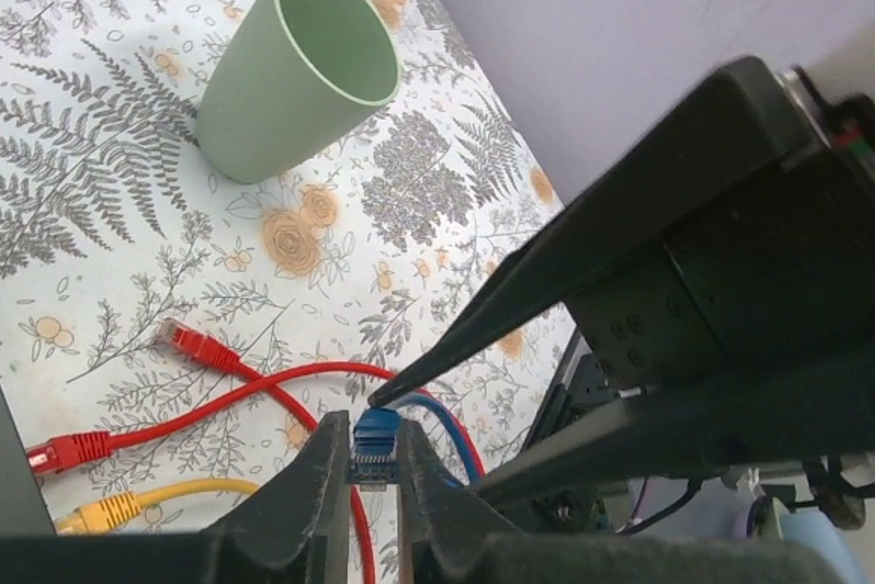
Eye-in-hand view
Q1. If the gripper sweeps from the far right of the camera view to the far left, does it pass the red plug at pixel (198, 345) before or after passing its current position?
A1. After.

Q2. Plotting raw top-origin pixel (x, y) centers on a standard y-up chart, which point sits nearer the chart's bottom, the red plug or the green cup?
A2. The green cup.

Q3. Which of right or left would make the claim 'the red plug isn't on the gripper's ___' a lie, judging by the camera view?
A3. Left.

